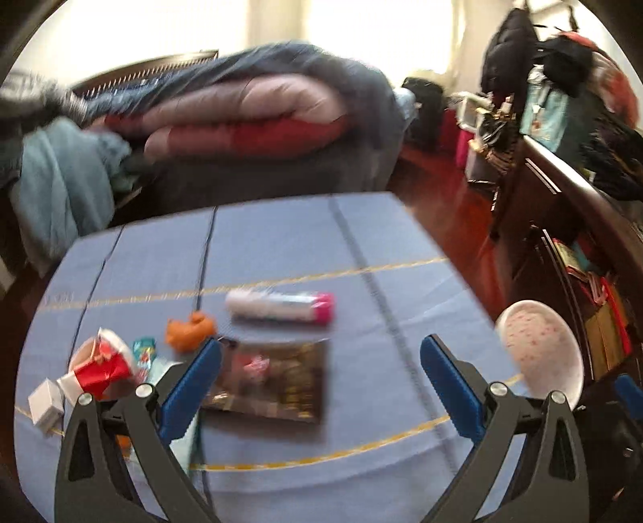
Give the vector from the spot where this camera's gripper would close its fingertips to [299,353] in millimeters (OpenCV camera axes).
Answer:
(-14, 19, 18)

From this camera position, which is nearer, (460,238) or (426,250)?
(426,250)

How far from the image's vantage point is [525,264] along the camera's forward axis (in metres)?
0.740

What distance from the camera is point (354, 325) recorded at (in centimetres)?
20.1

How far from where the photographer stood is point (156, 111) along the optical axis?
447 millimetres

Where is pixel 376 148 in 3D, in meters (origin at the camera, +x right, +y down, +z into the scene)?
(0.102, -0.224, 0.421)

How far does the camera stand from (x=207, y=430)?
0.131 m

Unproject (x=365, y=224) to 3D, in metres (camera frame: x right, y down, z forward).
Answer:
(0.055, -0.054, 0.305)

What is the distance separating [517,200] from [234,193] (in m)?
1.201

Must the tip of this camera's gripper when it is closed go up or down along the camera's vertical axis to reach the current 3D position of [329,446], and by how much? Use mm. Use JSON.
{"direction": "down", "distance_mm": 82}

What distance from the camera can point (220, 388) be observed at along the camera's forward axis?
5.30 inches

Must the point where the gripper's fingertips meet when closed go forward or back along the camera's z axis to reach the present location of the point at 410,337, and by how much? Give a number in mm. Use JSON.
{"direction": "forward", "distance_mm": 62}

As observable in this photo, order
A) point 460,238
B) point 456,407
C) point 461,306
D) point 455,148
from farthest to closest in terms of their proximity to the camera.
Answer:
point 455,148 > point 460,238 > point 461,306 > point 456,407

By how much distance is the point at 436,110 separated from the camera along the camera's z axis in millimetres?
1933

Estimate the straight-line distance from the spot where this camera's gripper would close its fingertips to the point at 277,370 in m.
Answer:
0.043

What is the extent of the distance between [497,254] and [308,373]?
1304 mm

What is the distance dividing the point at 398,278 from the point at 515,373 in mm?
156

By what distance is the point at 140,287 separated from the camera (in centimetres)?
21.7

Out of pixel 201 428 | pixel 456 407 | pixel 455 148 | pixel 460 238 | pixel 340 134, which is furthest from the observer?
pixel 455 148

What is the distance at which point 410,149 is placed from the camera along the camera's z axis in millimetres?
2118

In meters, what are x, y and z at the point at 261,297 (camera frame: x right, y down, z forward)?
(-0.048, 0.024, 0.192)

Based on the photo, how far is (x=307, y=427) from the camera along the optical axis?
0.141 meters

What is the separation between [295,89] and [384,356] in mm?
393

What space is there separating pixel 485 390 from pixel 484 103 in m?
2.331

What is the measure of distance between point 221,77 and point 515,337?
31.65 inches

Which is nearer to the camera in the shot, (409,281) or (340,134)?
(409,281)
